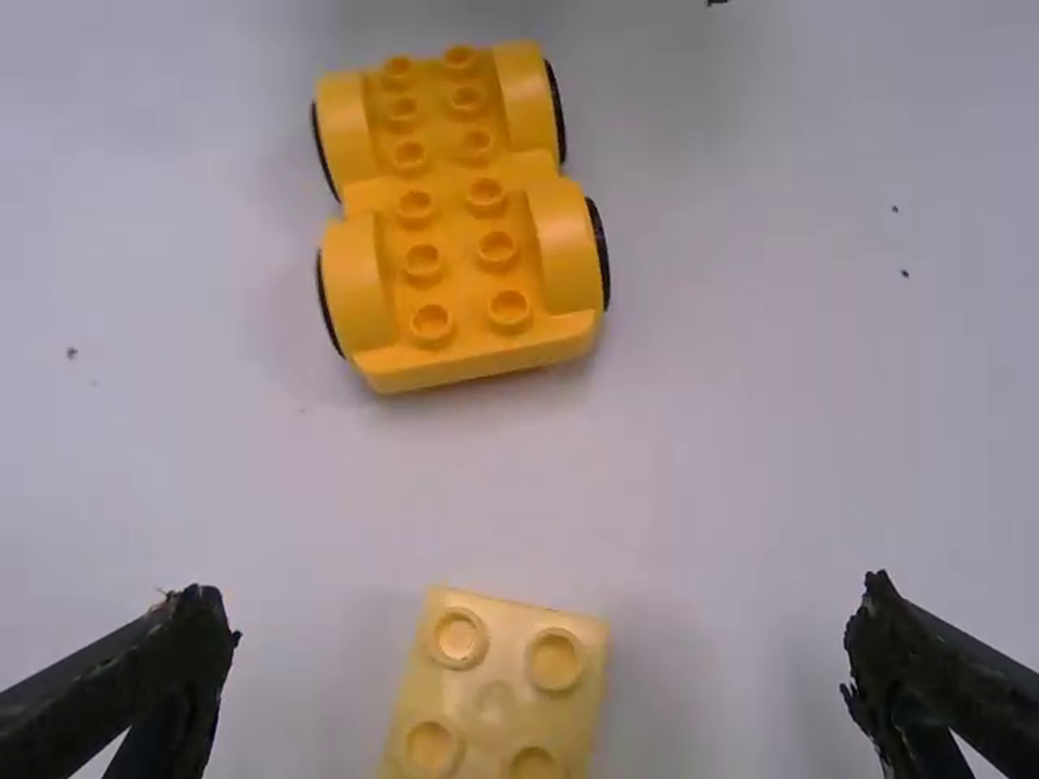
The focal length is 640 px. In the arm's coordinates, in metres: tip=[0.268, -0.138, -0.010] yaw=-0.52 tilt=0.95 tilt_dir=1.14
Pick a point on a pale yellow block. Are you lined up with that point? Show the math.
Pale yellow block: at (495, 697)
Where the gripper would land if lowered straight down: (545, 635)
Offset right in the picture ≈ -0.008 m
Offset up in the picture ≈ -0.009 m
Picture right, in the arm's axes = (cos(yaw), sin(yaw)) = (cos(-0.52), sin(-0.52)) = (0.868, -0.497)
Picture up, in the arm's axes = (-sin(yaw), cos(yaw)) = (0.497, 0.868)
Move = offset right × picture right + offset up × picture up = -0.008 × (0.868, -0.497) + (-0.009) × (0.497, 0.868) = (-0.011, -0.004) m
Target = tip + move = (0.268, -0.138) + (-0.011, -0.004) = (0.257, -0.142) m
Length of the move = √((-0.011)² + (-0.004)²) = 0.012 m
Lined up (within 0.02 m)? 0.012 < 0.02, so yes
